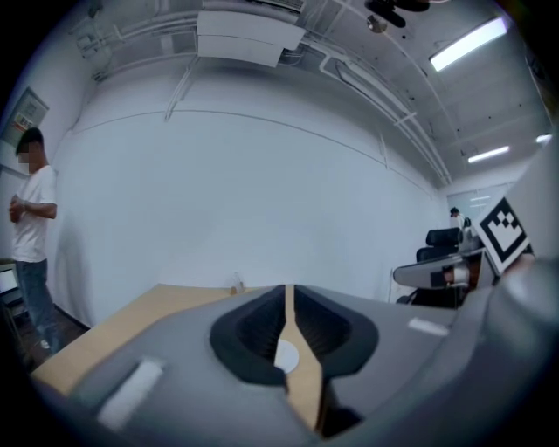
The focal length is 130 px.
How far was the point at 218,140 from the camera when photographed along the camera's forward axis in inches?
35.76

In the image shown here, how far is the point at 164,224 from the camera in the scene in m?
0.726

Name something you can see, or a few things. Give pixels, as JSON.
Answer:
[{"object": "plate", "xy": [286, 356]}]

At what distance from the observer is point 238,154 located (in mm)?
947

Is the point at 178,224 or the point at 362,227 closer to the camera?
the point at 178,224

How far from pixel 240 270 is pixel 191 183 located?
706 millimetres

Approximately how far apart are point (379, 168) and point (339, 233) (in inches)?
49.34

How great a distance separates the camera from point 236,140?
0.954 m

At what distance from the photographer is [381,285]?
51.85 inches

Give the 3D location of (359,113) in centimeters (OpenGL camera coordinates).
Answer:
(127.4, 181.1, -164.3)

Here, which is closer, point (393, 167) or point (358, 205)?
point (358, 205)

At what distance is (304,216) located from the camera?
1.052m

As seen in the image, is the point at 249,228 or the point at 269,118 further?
the point at 269,118

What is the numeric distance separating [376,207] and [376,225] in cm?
22.3

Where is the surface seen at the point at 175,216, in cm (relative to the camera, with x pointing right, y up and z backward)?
(-73.1, 3.6, -75.7)

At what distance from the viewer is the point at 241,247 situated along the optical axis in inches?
34.40

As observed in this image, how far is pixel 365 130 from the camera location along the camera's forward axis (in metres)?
1.592

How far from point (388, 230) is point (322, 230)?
1.077 meters
